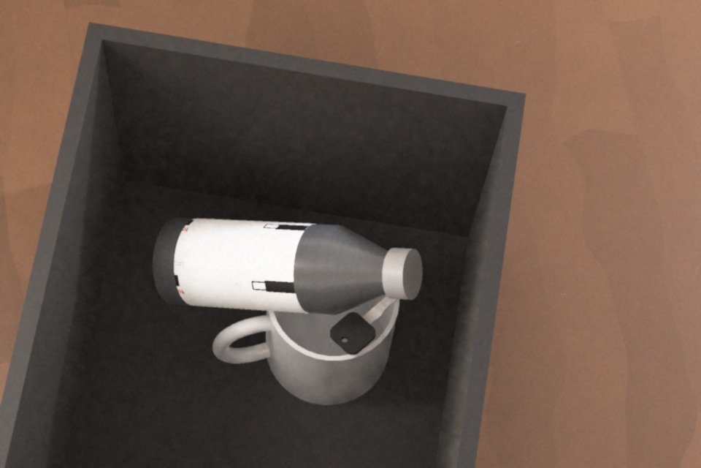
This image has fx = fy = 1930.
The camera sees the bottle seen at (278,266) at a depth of 1.14 m.
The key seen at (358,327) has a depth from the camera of 1.19 m.
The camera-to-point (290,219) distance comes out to 1.33 m.
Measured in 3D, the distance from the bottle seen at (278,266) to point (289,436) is 0.17 m.
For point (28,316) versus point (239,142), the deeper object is point (239,142).
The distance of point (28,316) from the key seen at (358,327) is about 0.22 m.
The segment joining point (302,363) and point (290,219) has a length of 0.15 m.
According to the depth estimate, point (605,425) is 1.29 m from the camera.
